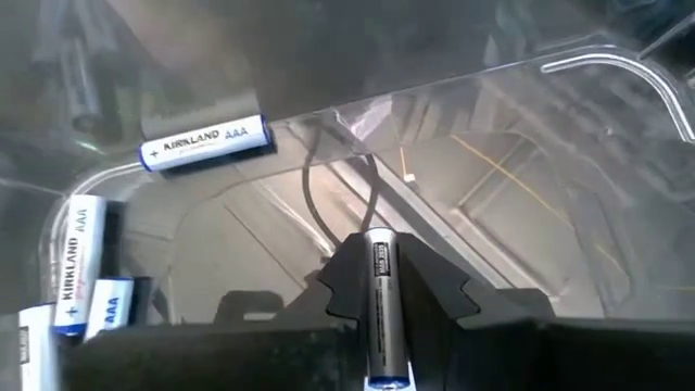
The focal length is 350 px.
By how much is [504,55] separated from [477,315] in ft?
0.358

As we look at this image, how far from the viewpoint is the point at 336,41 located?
0.446 feet

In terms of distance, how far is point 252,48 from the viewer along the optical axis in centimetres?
13.7

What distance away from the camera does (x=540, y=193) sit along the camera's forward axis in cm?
12.3

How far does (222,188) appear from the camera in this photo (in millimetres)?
130

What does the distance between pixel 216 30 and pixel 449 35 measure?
0.091 metres

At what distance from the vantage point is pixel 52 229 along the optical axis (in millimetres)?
126

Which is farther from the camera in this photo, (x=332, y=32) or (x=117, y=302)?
(x=332, y=32)

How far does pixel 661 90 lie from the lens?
127mm

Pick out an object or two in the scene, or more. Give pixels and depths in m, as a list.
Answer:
- silvery battery [386,310]: 0.084 m

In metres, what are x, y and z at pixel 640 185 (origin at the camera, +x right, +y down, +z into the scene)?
(0.101, -0.004, 0.121)

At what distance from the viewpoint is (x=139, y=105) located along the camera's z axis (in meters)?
0.134

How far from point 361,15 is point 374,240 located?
9.3cm

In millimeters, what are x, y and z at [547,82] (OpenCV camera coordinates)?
(77, -44, 134)

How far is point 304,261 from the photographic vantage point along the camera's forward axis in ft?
0.401

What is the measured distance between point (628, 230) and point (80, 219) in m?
0.184

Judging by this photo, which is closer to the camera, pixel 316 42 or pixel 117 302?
pixel 117 302
